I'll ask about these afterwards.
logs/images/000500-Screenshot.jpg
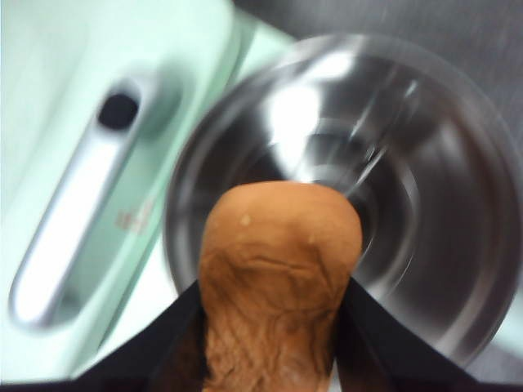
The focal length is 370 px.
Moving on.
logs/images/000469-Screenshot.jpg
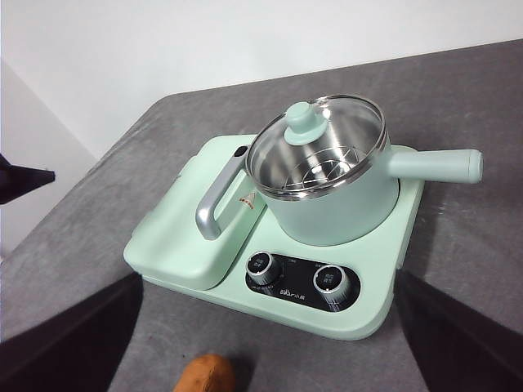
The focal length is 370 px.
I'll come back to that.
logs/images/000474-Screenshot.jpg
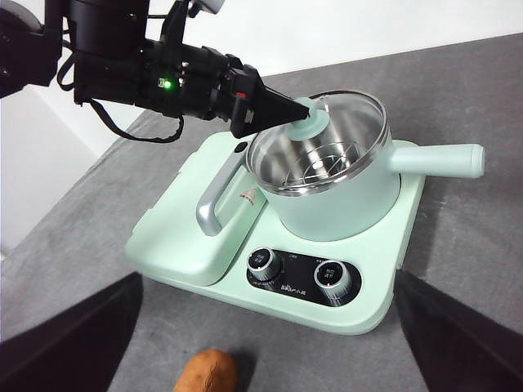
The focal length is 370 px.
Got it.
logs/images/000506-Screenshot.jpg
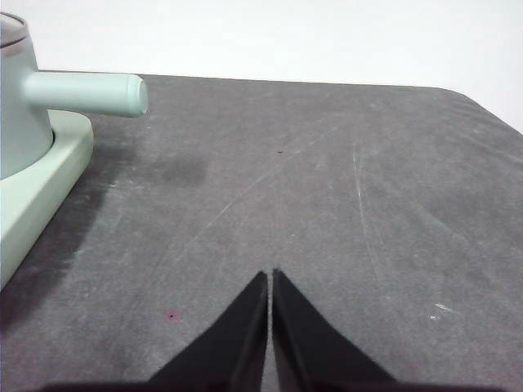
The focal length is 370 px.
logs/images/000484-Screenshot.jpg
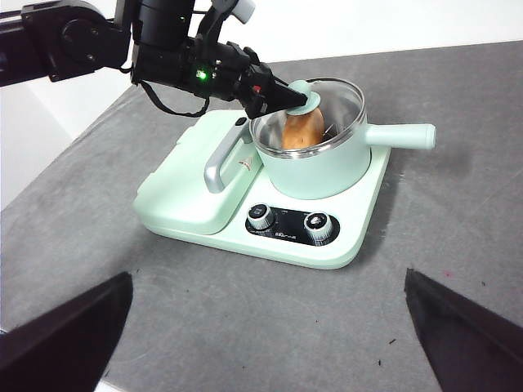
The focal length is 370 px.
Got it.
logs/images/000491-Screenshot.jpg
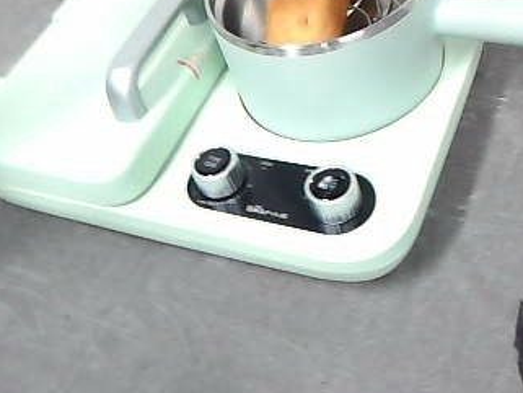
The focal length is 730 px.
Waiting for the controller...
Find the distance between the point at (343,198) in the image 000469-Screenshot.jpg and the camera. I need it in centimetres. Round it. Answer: 36 cm
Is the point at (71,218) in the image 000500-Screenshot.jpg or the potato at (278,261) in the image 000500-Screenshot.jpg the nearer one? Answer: the potato at (278,261) in the image 000500-Screenshot.jpg
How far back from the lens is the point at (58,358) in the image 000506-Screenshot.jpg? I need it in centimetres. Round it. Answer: 22 cm
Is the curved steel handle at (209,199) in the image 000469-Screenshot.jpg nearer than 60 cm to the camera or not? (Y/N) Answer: Y
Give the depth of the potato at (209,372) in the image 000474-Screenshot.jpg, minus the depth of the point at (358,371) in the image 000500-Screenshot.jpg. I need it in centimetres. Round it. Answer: 29 cm
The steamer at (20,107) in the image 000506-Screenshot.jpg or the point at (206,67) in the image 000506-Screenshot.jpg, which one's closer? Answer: the steamer at (20,107) in the image 000506-Screenshot.jpg
